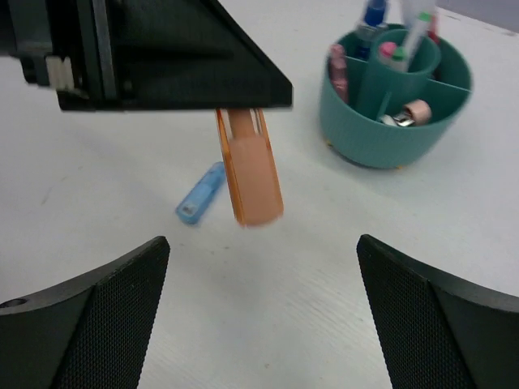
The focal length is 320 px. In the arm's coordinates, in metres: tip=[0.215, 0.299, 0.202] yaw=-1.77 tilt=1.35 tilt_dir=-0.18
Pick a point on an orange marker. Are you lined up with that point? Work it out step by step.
Orange marker: at (252, 174)
Where the gripper would land, going straight down: (274, 304)
Gap right in the picture ~ -0.005 m
Gap up in the picture ~ 0.032 m
Picture right, in the arm's axes = (cos(yaw), sin(yaw)) = (cos(-1.77), sin(-1.77)) = (-0.198, -0.980)
Picture up, in the arm's axes = (-sin(yaw), cos(yaw)) = (0.980, -0.198)
Move = gap right * picture right + gap up * picture up = -0.005 * (-0.198, -0.980) + 0.032 * (0.980, -0.198) = (0.032, -0.001) m
Goal = tip + move = (0.215, 0.299) + (0.032, -0.001) = (0.247, 0.298) m
Distance to move = sqrt(0.032**2 + (-0.001)**2) = 0.032 m
Lined up (within 0.02 m)? 0.032 >= 0.02, so no
